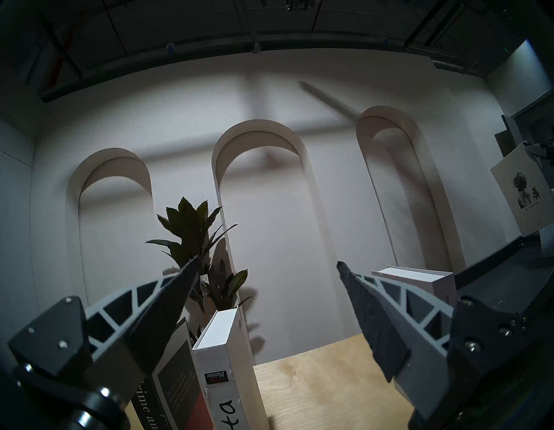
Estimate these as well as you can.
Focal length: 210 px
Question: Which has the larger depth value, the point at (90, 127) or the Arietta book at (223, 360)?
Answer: the point at (90, 127)

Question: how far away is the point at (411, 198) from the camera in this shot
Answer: 197 cm

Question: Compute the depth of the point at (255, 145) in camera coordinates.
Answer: 192 cm

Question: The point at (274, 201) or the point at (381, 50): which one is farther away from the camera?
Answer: the point at (381, 50)

